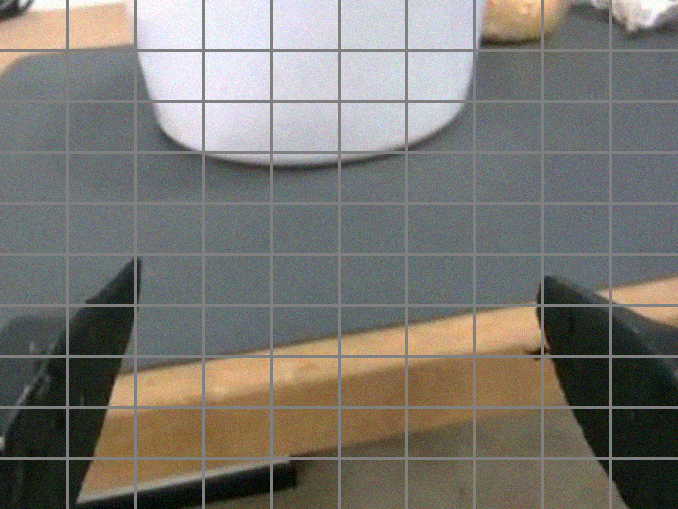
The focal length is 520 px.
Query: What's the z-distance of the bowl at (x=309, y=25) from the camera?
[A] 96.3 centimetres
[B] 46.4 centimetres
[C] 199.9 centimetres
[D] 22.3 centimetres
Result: [D]
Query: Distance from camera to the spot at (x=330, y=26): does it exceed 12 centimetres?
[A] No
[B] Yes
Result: [B]
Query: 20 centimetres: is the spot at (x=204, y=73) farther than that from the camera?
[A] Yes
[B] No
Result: [A]
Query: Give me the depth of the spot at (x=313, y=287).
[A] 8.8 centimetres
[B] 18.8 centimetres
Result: [B]
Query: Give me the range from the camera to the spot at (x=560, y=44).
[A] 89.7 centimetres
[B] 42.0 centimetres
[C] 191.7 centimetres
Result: [B]
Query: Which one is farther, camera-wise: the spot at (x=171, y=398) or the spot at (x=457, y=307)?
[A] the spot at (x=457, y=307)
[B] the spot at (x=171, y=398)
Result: [A]
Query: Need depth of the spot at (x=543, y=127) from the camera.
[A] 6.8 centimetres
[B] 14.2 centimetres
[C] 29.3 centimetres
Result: [C]
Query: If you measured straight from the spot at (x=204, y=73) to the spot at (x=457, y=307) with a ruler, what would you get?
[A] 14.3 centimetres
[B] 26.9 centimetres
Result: [A]
